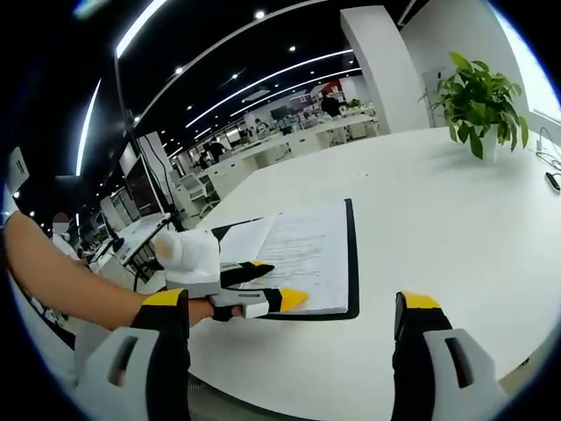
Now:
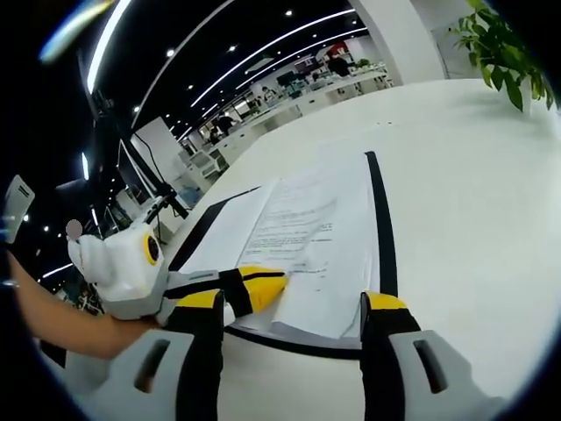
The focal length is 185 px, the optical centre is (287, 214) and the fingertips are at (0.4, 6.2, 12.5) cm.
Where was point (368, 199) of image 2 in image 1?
[344, 233]
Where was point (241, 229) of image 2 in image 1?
[249, 248]
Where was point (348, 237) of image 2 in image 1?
[333, 257]
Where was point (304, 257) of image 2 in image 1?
[303, 266]
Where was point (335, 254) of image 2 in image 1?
[323, 265]
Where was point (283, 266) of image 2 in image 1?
[288, 271]
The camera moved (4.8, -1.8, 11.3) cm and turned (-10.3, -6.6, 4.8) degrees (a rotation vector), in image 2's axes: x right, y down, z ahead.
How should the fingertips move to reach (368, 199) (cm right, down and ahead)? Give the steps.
Match in image 1: (344, 233)
Lens distortion: small
Corrected for the turn = (344, 233) rotated by (10.3, 6.6, -4.8) degrees = (368, 194)
Shift in y = 194 - 199 = -5 px, too small to triangulate
Depth ≈ 21.5 cm
Right of the camera ≈ 10.0 cm
Down from the camera ≈ -1.9 cm
Offset = (right, down, depth) - fingertips = (10.0, -1.9, 21.5) - (0.4, 6.2, 12.5) = (9.6, -8.1, 9.0) cm
Between the fingers? no
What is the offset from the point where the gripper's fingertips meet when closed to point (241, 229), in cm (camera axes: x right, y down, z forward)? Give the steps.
Match in image 1: (249, 248)
Lens distortion: small
Corrected for the turn = (249, 248) rotated by (10.3, 6.6, -4.8) degrees = (273, 216)
Shift in x = 273 - 241 = 32 px
Pixels from centre = 273 - 287 = -14 px
Depth = (focal length · move right - pixels from centre · move ahead) / shift = (185 · 4.8 - (-14) · 11.3) / 32 = (888 - (-158.2)) / 32 = 1046.2 / 32 = 32.7 cm
Right of the camera ≈ -8.4 cm
Down from the camera ≈ 2.7 cm
Offset = (right, down, depth) - fingertips = (-8.4, 2.7, 32.7) - (0.4, 6.2, 12.5) = (-8.8, -3.5, 20.2) cm
Between the fingers? no
